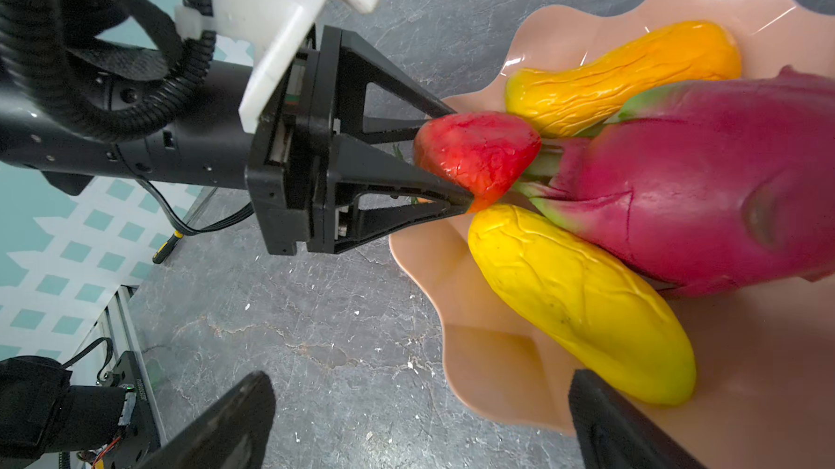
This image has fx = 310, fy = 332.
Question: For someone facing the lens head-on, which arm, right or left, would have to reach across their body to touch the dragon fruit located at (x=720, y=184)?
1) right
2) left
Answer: 1

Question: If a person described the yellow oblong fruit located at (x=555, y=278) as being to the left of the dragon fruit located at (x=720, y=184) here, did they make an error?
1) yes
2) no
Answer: 2

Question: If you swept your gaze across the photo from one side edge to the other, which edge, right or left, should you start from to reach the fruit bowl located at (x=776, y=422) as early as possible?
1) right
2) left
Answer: 1

